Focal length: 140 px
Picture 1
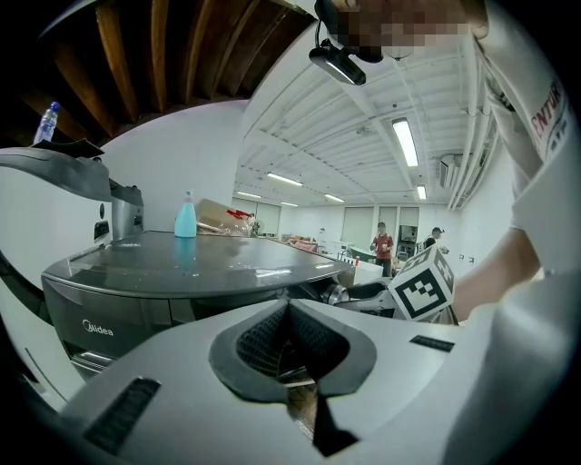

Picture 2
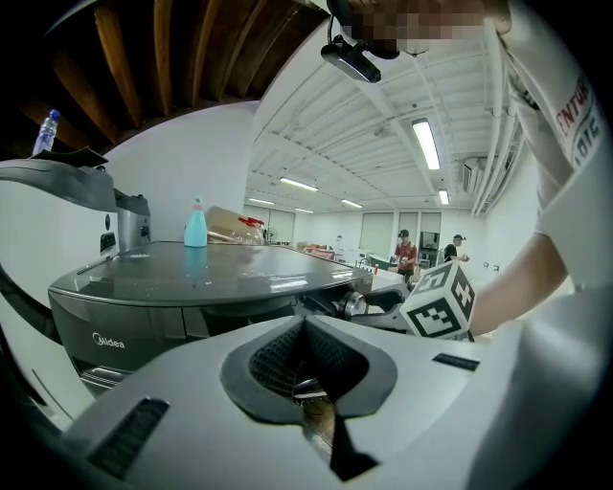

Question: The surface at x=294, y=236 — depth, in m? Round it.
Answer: ~5.9 m.

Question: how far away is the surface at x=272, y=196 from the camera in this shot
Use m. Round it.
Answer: ~5.2 m.

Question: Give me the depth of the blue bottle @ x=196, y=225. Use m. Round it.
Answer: ~0.4 m.

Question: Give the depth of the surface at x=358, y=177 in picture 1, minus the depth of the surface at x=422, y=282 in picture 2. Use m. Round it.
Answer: 3.4 m.

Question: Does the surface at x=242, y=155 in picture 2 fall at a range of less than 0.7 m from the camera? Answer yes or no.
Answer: No.

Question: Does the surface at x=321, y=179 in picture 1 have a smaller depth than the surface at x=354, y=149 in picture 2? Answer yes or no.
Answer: No.

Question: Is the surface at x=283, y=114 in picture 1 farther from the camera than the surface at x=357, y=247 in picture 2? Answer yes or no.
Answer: No.

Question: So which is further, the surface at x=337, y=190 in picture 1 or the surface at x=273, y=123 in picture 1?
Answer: The surface at x=337, y=190 in picture 1.

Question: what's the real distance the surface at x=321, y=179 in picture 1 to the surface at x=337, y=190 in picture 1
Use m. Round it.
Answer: ~0.8 m.

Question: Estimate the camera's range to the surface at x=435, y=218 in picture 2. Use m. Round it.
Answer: ~3.7 m.

